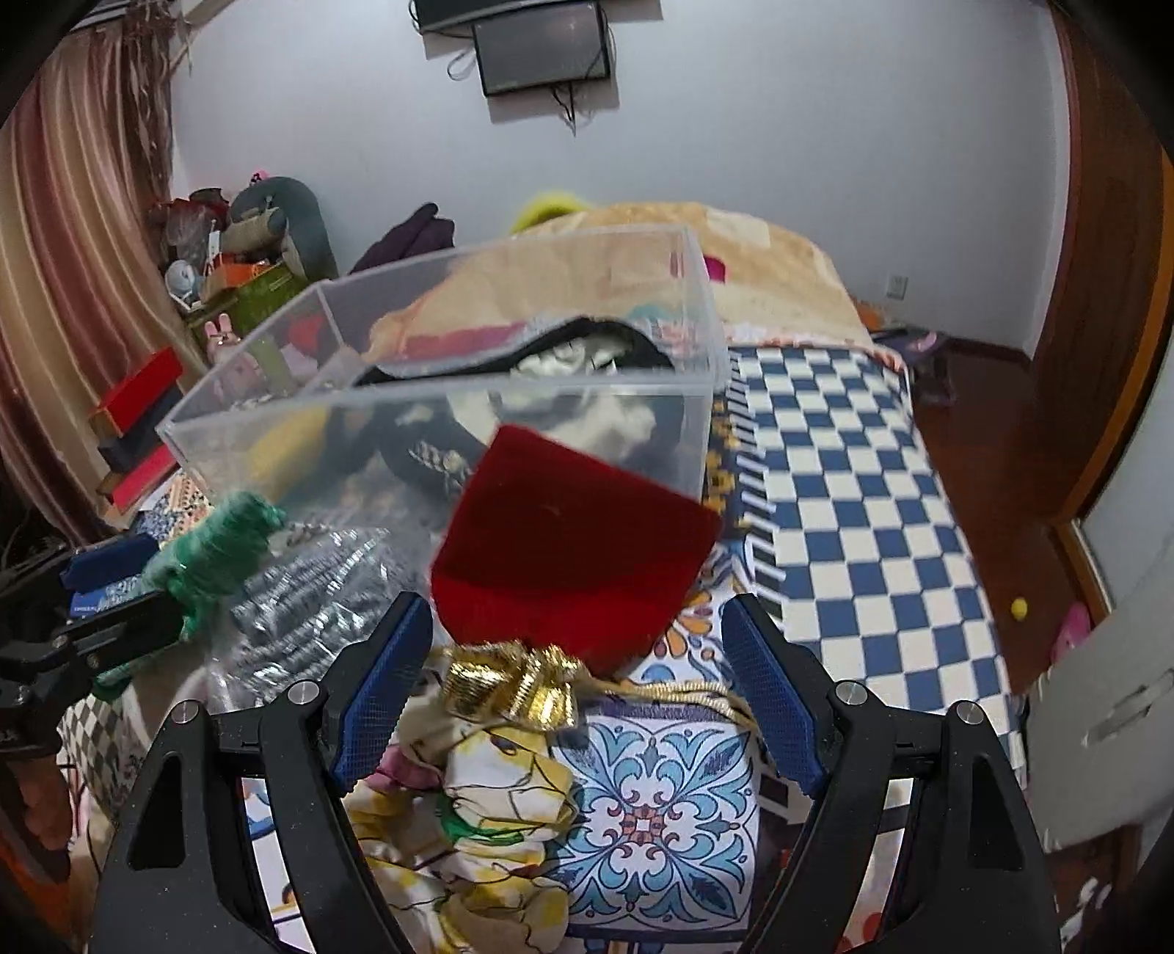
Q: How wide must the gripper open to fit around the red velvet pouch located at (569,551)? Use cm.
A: Somewhere near 5.3 centimetres.
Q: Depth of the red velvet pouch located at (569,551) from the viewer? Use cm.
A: Close to 12.4 centimetres.
